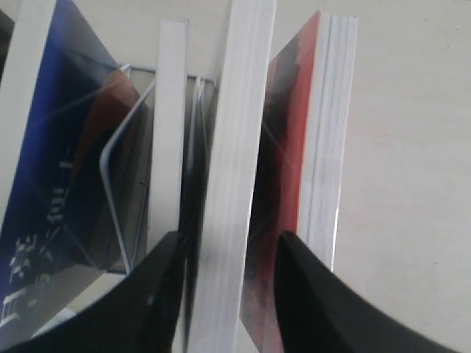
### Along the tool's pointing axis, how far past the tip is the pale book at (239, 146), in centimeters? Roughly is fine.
3cm.

